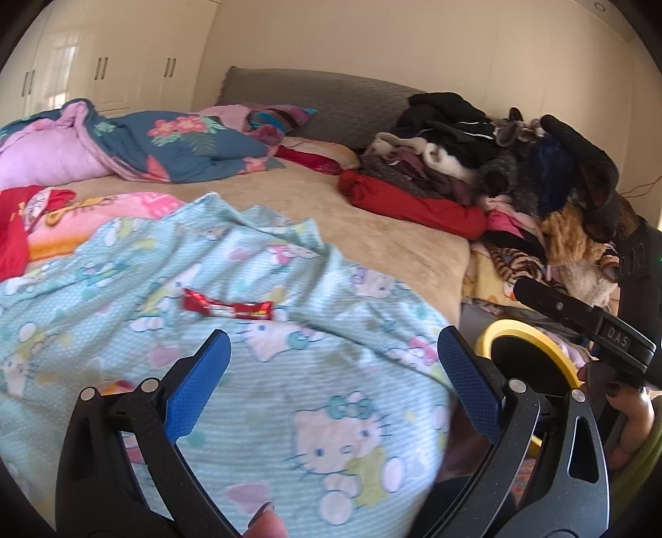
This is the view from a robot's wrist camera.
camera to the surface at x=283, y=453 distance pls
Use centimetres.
16.1 centimetres

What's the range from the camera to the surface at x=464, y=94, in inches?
46.6 inches

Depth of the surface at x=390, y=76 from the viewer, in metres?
1.340 metres

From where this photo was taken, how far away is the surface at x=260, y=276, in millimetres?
353 millimetres

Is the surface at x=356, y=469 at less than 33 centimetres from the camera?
Yes

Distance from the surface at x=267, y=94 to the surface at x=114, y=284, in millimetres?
1809 millimetres

